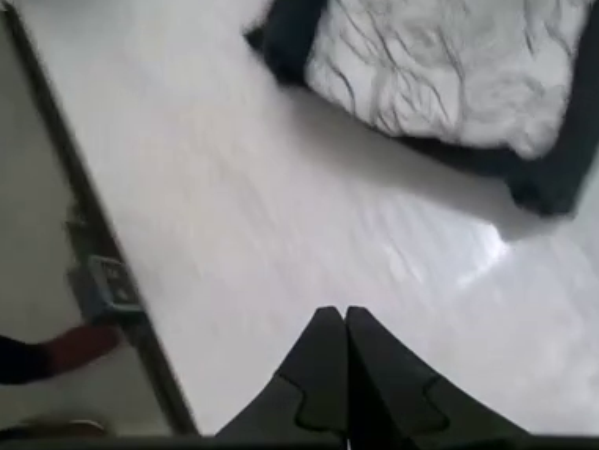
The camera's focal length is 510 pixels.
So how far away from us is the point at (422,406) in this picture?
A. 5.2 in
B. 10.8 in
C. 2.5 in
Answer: C
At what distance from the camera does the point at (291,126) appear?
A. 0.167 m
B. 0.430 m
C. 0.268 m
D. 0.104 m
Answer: B
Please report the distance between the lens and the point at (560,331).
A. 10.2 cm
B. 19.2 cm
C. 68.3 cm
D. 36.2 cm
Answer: D
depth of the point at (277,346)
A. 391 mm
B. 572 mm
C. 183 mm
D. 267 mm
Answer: A
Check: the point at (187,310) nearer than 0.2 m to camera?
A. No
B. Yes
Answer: A
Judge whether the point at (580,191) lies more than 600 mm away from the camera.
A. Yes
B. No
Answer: B
